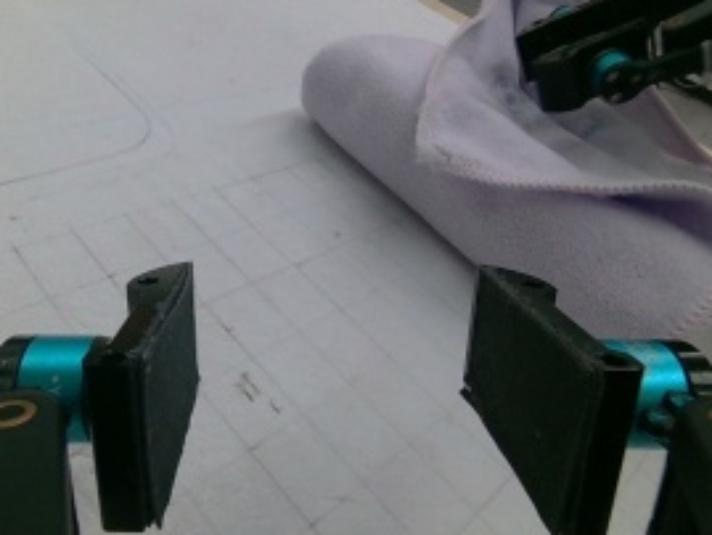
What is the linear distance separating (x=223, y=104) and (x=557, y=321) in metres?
0.225

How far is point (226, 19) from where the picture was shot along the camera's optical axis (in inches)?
13.72

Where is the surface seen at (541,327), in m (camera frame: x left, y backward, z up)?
(-0.026, -0.085, -0.008)

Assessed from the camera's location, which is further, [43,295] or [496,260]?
[496,260]

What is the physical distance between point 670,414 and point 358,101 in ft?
0.633

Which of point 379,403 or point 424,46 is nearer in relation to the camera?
point 379,403

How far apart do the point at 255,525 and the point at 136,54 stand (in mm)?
243

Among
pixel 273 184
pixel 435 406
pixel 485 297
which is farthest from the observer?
pixel 273 184

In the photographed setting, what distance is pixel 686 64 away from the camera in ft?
0.718

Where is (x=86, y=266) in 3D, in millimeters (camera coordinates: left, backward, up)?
(85, -171, 0)

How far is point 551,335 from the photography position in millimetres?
82

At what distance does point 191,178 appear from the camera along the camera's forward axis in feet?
0.725

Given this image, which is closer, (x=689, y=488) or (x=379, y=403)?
(x=689, y=488)

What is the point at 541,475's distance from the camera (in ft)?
0.272

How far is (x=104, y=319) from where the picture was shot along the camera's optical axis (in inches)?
6.25

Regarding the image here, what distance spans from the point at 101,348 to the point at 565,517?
65 mm

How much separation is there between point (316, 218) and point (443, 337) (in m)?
0.068

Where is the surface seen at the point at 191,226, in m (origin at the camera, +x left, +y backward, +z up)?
(0.059, -0.201, 0.015)

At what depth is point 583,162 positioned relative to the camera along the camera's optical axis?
0.240 meters

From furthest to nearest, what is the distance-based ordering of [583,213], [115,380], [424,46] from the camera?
[424,46], [583,213], [115,380]

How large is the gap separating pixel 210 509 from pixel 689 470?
101mm

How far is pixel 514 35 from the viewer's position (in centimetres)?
27.4

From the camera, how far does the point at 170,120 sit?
0.247 meters
